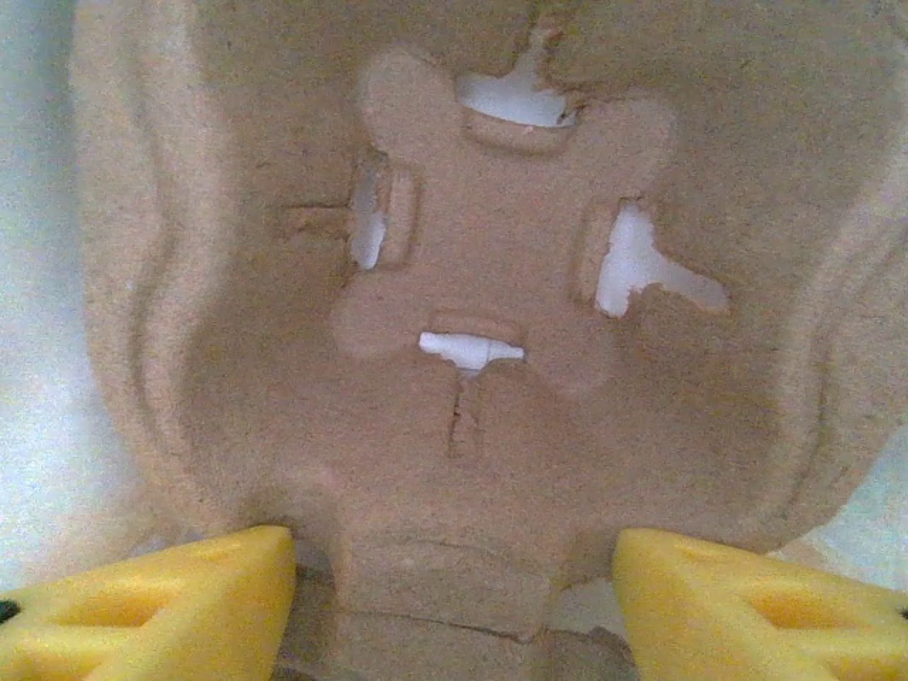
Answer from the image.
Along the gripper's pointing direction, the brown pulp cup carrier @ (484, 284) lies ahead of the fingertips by 0.034 metres.
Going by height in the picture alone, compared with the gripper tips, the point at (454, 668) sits lower.
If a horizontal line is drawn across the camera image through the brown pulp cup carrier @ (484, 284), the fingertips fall below it.
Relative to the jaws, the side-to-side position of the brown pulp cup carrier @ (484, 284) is 0.006 metres to the right.
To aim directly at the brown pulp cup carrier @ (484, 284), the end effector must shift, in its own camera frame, up.
